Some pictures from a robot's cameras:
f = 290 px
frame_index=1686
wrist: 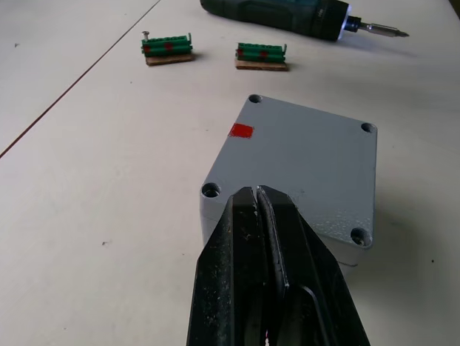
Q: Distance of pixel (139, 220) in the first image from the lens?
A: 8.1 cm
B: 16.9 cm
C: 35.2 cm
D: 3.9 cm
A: B: 16.9 cm
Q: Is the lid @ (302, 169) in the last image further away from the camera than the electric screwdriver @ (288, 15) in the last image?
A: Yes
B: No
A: B: No
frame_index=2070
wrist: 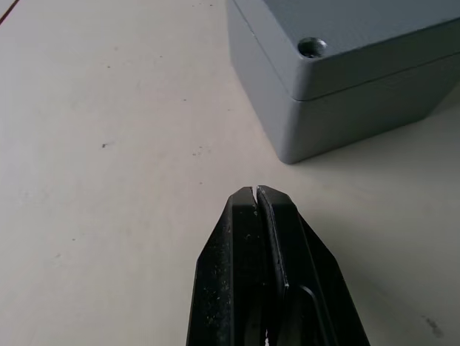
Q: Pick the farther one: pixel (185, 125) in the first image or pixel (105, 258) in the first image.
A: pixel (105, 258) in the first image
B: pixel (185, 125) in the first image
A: B: pixel (185, 125) in the first image
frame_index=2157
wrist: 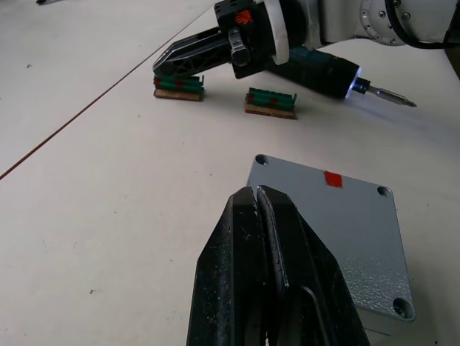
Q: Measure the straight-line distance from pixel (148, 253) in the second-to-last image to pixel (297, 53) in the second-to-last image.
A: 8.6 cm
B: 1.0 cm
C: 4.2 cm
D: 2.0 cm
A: A: 8.6 cm
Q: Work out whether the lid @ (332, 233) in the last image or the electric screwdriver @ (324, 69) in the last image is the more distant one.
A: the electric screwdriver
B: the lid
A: A: the electric screwdriver
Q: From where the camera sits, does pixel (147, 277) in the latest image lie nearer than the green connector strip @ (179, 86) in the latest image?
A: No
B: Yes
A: B: Yes
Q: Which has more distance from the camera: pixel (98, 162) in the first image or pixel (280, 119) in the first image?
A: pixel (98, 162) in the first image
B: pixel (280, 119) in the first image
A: A: pixel (98, 162) in the first image
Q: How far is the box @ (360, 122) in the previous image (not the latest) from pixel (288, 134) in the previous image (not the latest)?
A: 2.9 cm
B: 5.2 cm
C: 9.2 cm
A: A: 2.9 cm
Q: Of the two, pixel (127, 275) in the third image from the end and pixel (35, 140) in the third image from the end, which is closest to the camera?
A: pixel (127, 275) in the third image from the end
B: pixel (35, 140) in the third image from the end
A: A: pixel (127, 275) in the third image from the end
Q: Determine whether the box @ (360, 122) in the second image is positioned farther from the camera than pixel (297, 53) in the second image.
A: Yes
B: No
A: A: Yes
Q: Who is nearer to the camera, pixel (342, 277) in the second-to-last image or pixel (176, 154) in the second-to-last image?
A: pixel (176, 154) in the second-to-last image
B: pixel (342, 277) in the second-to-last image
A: B: pixel (342, 277) in the second-to-last image
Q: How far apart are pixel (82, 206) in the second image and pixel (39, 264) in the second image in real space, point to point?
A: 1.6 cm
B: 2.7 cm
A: B: 2.7 cm
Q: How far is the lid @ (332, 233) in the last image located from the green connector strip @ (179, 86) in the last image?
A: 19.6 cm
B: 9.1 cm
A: A: 19.6 cm
